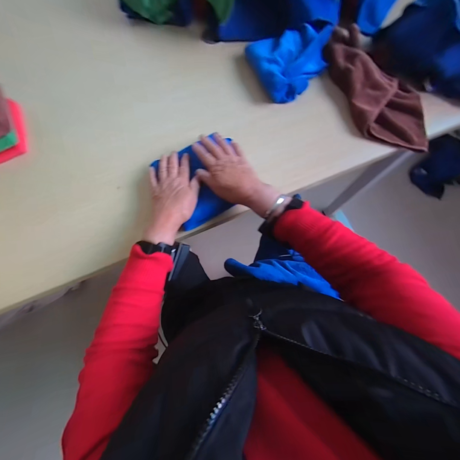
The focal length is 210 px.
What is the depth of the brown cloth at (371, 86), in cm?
49.6
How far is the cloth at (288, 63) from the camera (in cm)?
50.6
